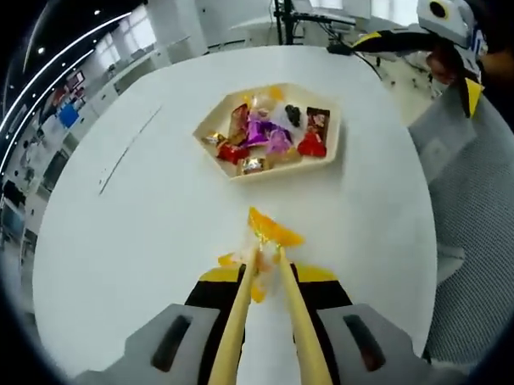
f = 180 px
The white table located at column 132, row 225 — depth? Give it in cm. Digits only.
22.2
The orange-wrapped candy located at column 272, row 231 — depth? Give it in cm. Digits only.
14.9
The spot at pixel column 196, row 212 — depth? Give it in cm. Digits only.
21.4
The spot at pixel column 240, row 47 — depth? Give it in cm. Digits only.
300.9
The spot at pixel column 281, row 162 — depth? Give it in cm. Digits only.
21.8
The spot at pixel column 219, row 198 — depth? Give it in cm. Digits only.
21.9
